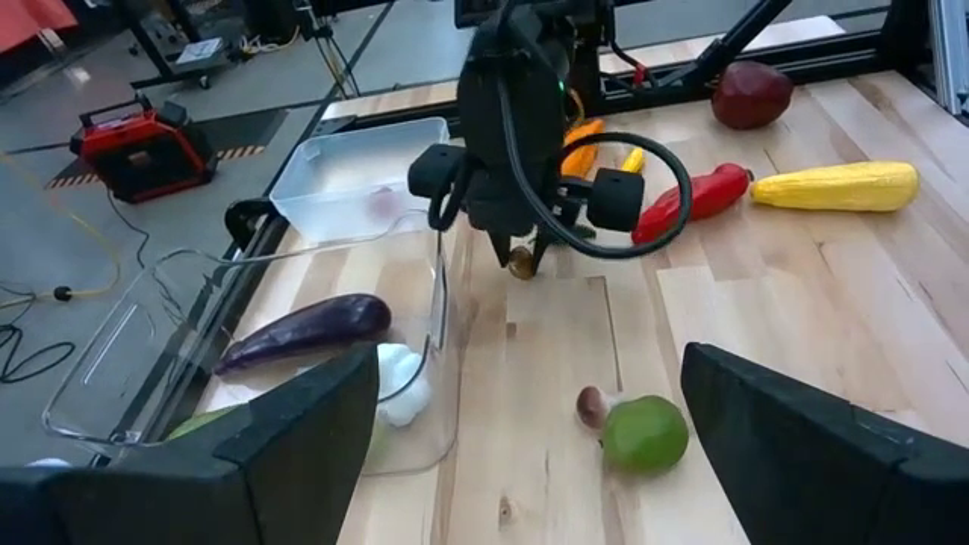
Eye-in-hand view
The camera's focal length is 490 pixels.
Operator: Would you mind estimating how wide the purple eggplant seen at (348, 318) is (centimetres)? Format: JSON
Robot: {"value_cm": 3.7}
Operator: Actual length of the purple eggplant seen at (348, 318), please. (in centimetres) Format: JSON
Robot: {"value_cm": 14.4}
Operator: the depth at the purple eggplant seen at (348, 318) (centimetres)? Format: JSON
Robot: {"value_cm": 40.9}
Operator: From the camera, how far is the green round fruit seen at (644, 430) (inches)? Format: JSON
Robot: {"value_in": 11.4}
